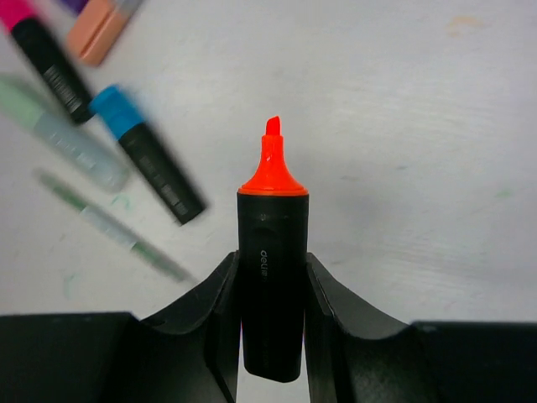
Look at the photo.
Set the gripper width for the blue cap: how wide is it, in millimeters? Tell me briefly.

About 32 millimetres, judging by the image.

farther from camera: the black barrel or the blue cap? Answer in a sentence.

That would be the blue cap.

